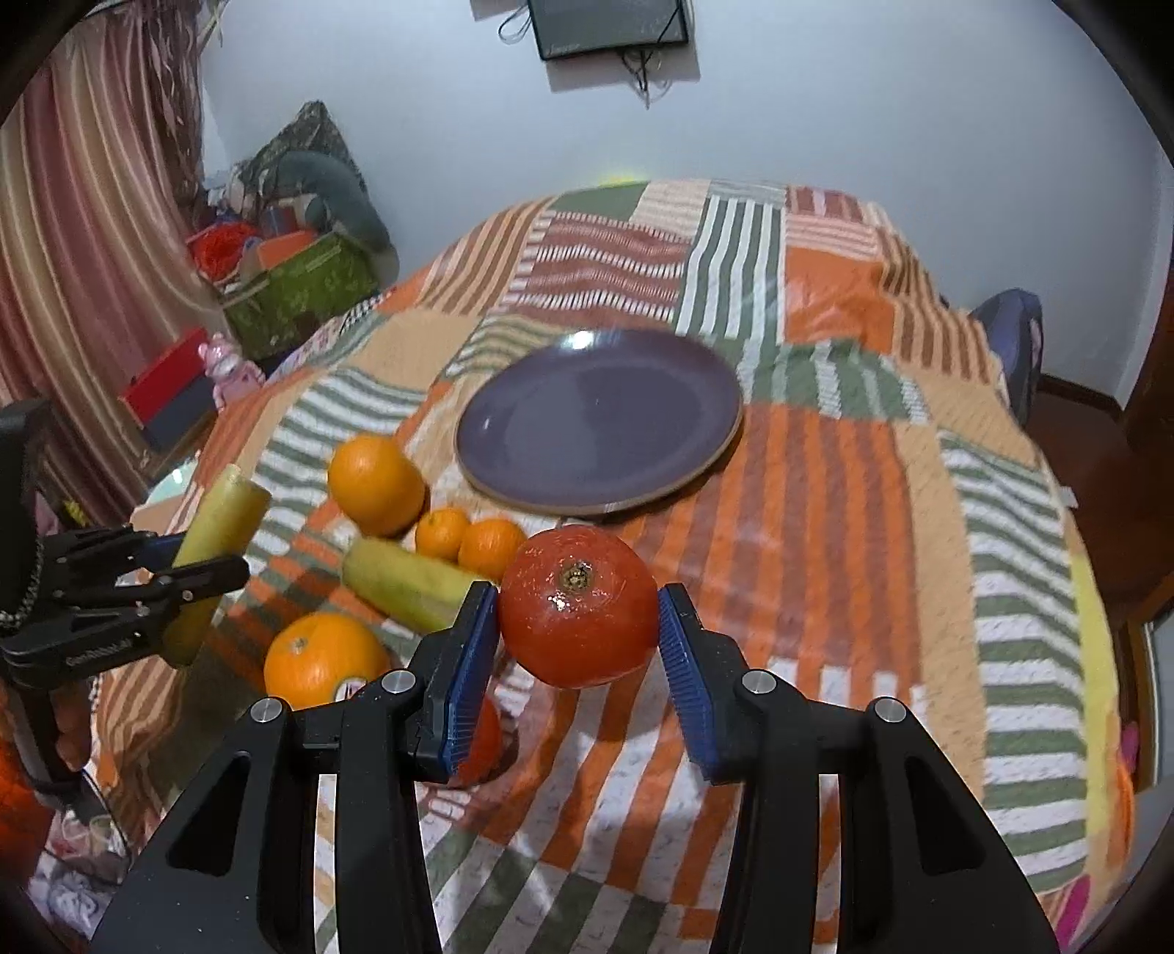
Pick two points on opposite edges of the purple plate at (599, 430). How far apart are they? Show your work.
True span ≈ 19.2 cm
Opposite edges: (460, 469), (736, 376)
Span in the image = √((736 − 460)² + (469 − 376)²) = 291 px
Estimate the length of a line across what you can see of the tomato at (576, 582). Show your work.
True span ≈ 4.3 cm
Opposite edges: (574, 524), (582, 688)
Span in the image = √((582 − 574)² + (688 − 524)²) = 164 px
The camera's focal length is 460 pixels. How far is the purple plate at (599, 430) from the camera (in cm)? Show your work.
Depth = focal length × true span / span in the image = 460 × 19.2 / 291 = 30.4 cm
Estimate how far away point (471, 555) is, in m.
0.209
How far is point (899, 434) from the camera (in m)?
0.241
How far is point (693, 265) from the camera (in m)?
0.431
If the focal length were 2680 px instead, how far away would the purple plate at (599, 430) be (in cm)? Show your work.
Depth = focal length × true span / span in the image = 2680 × 19.2 / 291 = 176.8 cm
